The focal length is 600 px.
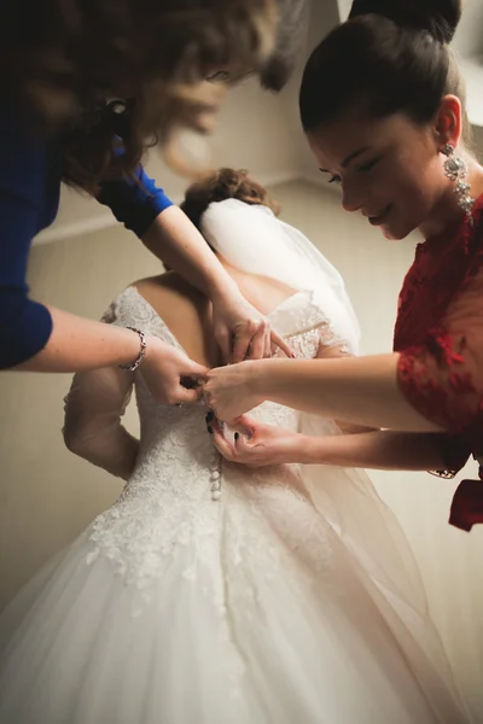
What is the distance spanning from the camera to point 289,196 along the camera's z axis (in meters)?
2.06

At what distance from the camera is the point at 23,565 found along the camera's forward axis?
5.04 feet

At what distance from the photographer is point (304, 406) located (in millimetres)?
702

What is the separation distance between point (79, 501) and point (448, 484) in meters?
0.96

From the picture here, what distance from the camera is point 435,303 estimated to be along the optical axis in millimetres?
748

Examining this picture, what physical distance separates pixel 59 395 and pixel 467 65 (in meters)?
1.32

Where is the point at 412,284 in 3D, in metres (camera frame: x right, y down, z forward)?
(0.25, -0.11, 0.87)

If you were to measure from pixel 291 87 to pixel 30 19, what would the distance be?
4.25 feet

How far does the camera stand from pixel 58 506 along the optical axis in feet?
5.25

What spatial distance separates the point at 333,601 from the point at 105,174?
1.96ft

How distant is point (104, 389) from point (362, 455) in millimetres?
444

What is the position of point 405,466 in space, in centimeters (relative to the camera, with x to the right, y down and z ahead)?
(23, 15, 85)

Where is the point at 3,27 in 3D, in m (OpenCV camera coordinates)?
(-0.19, -0.27, 0.49)

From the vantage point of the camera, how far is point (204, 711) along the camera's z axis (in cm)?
62

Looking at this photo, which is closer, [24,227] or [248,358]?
[24,227]

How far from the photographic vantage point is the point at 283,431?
3.03ft

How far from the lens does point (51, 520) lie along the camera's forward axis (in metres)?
1.59

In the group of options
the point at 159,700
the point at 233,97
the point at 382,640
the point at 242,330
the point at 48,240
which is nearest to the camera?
the point at 159,700

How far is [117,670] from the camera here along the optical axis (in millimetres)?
673

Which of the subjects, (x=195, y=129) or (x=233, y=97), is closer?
(x=195, y=129)

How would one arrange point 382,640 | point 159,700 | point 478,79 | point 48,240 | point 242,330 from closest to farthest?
point 159,700
point 382,640
point 242,330
point 478,79
point 48,240

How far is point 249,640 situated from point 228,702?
3.0 inches

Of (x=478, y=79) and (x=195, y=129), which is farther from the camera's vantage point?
(x=478, y=79)
